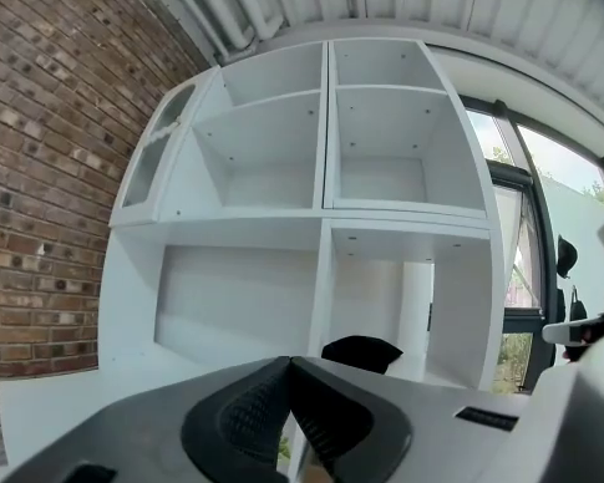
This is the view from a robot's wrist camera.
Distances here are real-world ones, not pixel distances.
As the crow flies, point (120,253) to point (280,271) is 57.1cm.
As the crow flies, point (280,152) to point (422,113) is 41.9cm.
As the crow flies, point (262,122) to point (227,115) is 9.7cm.
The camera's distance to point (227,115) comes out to 44.9cm.
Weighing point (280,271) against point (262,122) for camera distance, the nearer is point (262,122).
